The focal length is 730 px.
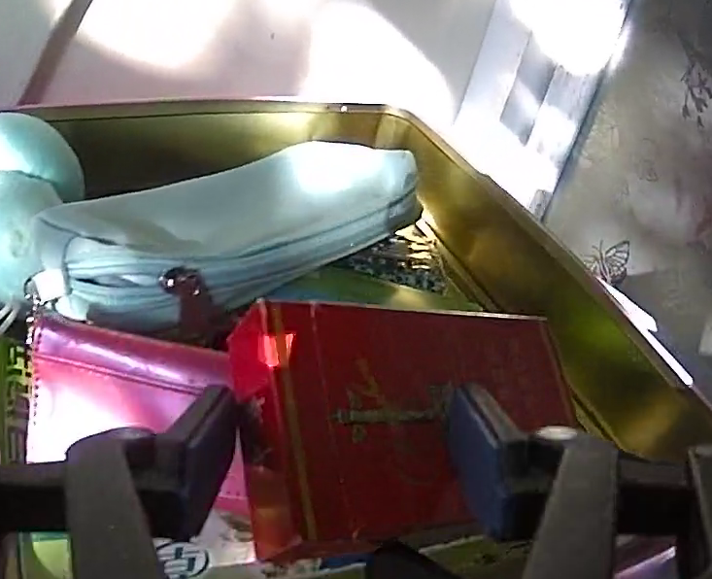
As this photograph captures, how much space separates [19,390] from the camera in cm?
24.9

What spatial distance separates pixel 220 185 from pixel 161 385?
16.3cm

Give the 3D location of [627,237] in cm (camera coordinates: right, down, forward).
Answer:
(22.7, -4.1, 57.8)

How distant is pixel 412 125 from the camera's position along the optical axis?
1.413ft

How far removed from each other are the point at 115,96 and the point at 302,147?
11.5 cm

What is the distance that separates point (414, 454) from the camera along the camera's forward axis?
15.0 cm

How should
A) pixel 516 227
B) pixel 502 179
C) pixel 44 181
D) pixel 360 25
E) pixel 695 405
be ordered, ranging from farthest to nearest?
pixel 502 179
pixel 360 25
pixel 516 227
pixel 44 181
pixel 695 405

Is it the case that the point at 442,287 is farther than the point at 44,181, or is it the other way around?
the point at 442,287

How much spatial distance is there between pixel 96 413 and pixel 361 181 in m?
0.198

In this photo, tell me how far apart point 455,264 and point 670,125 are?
242 millimetres

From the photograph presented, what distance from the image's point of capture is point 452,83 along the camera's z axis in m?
0.582

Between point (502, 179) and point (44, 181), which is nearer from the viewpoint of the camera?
point (44, 181)

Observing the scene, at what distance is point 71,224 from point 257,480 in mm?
158

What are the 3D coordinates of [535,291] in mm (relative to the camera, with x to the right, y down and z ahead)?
(91, 2, 359)

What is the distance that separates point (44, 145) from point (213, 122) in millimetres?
109

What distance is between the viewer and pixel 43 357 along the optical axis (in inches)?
7.99

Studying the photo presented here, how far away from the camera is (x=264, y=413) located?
14.4cm

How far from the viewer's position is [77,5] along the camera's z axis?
34.7 cm

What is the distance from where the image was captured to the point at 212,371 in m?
0.207

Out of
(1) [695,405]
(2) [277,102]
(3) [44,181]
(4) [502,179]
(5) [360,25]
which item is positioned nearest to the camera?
(1) [695,405]

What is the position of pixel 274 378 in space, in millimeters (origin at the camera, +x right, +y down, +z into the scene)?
(-16, 18, 143)

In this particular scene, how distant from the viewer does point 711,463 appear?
9.1cm

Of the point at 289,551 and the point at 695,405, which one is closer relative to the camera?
the point at 289,551
